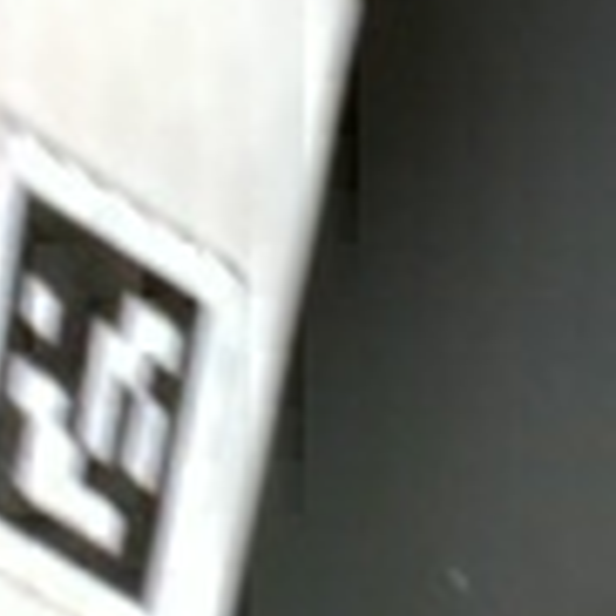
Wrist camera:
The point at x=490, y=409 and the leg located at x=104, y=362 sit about 0.06 meters from each other.
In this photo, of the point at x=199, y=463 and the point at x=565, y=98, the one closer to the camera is the point at x=199, y=463.
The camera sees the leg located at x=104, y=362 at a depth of 0.11 meters.
